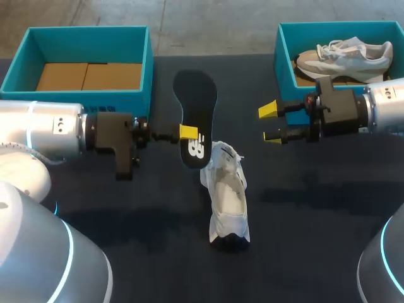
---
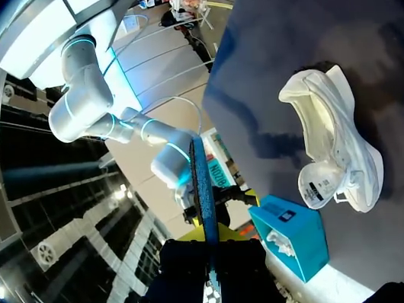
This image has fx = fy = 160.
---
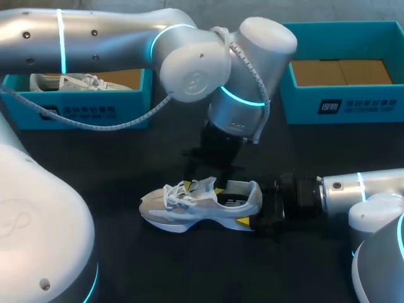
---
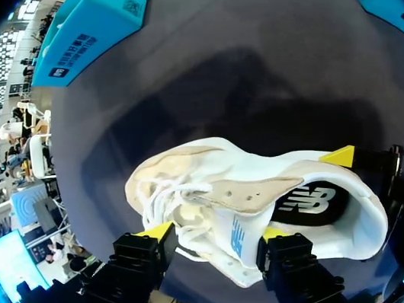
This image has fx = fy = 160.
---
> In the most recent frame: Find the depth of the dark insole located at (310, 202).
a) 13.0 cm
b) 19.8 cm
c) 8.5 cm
a)
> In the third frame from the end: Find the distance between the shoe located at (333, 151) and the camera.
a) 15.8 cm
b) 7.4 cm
a)
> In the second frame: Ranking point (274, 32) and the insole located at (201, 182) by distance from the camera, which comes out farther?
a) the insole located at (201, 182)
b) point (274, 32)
b)
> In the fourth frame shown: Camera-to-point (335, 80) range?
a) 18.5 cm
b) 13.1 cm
b)
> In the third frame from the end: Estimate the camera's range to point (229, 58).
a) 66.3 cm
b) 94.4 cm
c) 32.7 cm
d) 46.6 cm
d)
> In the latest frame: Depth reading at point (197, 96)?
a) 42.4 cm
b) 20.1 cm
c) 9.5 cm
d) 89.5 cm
b)
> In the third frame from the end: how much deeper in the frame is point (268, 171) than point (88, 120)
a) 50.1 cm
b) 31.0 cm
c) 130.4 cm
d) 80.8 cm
b)
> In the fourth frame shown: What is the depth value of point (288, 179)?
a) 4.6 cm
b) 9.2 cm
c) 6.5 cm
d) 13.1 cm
b)
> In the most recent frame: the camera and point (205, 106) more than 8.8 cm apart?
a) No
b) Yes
b)
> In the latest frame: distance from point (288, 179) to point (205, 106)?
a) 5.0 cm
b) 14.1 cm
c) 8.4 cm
b)
